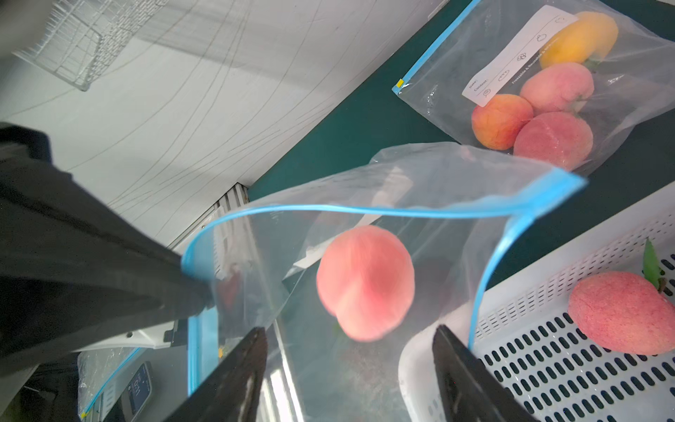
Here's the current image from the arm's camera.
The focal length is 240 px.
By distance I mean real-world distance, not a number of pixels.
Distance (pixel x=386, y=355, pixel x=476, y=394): 11.8 in.
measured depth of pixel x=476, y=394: 2.7 in.
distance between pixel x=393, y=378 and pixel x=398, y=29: 23.4 in.
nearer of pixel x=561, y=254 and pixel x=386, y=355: Pixel x=561, y=254.
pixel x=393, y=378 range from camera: 12.5 in.
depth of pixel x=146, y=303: 3.5 in.
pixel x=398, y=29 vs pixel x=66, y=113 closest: Pixel x=66, y=113.
